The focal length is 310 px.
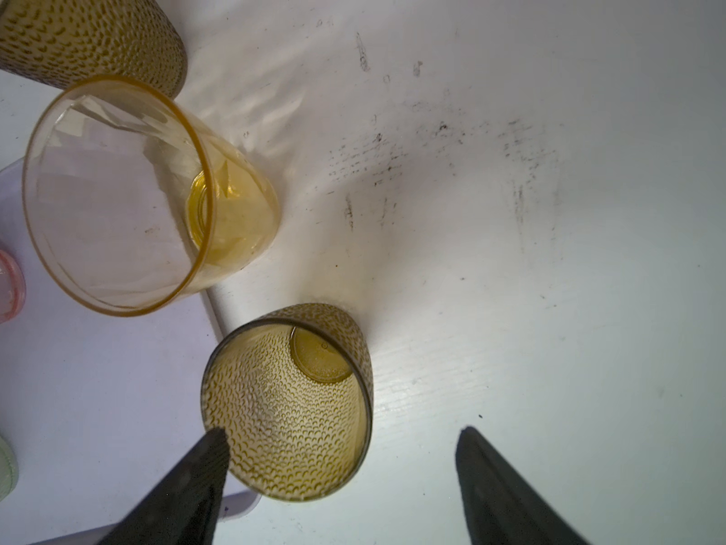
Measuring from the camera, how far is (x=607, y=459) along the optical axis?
18.7 centimetres

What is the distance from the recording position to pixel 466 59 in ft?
0.554

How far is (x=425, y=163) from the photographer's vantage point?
178 mm

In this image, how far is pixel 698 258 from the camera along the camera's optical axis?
6.63 inches

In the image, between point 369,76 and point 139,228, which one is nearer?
point 139,228

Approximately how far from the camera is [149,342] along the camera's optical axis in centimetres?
20.8

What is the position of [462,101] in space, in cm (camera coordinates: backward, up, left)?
(-17.2, 8.8, -5.4)

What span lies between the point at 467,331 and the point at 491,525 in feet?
0.373

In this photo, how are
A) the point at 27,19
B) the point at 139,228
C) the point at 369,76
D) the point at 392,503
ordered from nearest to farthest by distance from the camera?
1. the point at 27,19
2. the point at 139,228
3. the point at 369,76
4. the point at 392,503

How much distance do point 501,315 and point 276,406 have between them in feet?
0.444

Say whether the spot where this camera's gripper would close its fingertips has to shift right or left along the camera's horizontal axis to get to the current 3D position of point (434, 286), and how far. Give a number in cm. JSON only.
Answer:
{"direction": "right", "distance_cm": 4.9}

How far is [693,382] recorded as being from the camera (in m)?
0.176

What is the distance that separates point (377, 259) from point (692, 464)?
202mm

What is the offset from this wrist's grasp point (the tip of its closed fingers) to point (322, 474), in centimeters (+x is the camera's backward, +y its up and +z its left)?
(-3.8, -3.2, 1.1)

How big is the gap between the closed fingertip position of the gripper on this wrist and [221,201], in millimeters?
86

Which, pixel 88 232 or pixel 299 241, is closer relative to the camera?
pixel 88 232

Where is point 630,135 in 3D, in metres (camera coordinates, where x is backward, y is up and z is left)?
(-0.165, 0.066, -0.136)

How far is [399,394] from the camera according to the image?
19.6cm

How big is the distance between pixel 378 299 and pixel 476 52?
0.138 meters

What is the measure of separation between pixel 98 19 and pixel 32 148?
6.1 cm

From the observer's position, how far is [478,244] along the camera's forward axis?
0.590ft

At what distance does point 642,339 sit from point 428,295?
0.114m

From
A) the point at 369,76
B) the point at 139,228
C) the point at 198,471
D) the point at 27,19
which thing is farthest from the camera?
the point at 369,76

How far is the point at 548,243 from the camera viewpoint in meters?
0.176

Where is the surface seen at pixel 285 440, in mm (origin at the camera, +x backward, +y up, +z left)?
(-152, -78, 39)

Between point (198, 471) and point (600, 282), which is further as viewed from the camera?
point (600, 282)

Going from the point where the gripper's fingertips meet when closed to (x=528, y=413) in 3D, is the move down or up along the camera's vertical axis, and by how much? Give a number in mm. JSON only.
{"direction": "down", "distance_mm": 29}
